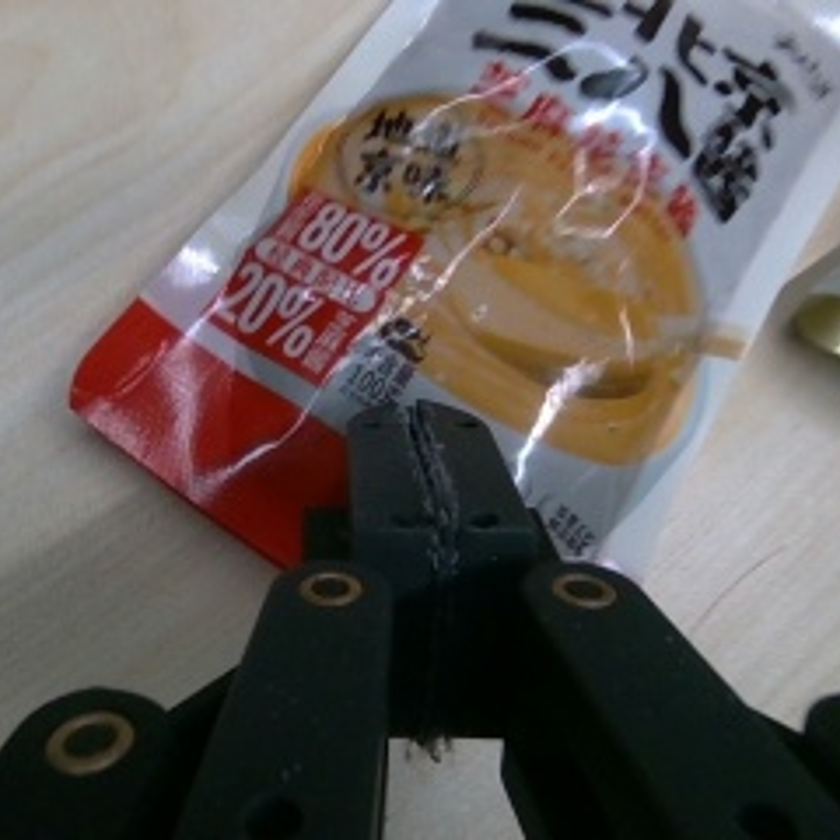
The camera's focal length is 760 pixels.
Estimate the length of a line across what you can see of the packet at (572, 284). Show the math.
Real span ≈ 9.1 cm
Opposite edges: (288, 134), (734, 369)
Span in pixels = √((734 − 288)² + (369 − 134)²) = 504 px
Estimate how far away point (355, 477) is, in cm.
8.4
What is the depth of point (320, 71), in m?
0.143
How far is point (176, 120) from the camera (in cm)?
13.6
